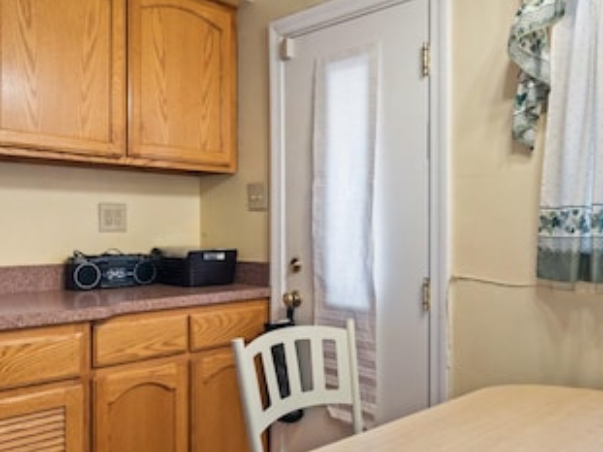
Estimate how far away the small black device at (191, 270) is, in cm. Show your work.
Opposite edges: (156, 268), (237, 268)
Actual size ≈ 34.8 cm
Apparent size = 237 - 156 = 81 px
Focal length ≈ 610 px
Distance from the camera = focal length × actual size / apparent size = 610 × 34.8 / 81 = 262.1 cm
